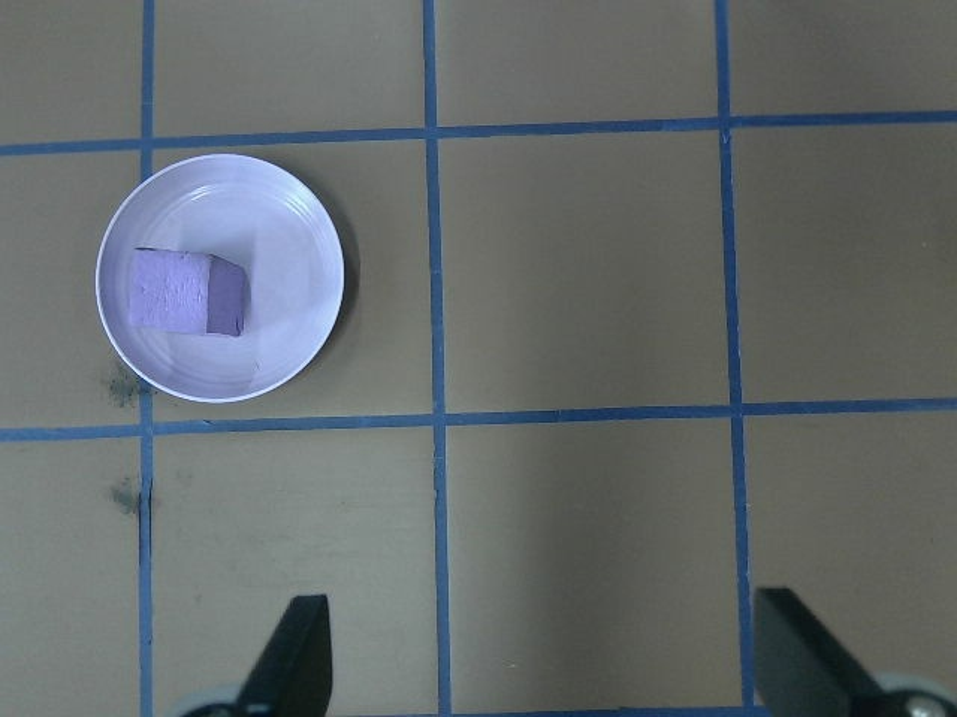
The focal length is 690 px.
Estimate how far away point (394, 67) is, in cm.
58.1
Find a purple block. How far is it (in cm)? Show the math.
Location: (186, 290)
Edge pixels: (132, 288), (245, 298)
Span in the image = √((245 − 132)² + (298 − 288)²) = 113 px
Actual span ≈ 8.3 cm
Distance = focal length × actual span / span in the image = 690 × 8.3 / 113 = 50.7 cm
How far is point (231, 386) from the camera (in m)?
0.56
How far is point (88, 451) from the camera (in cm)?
56.7
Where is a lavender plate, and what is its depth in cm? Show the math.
Location: (290, 254)
Edge pixels: (219, 154), (219, 402)
Span in the image = 402 − 154 = 248 px
Actual span ≈ 20.0 cm
Distance = focal length × actual span / span in the image = 690 × 20.0 / 248 = 55.6 cm
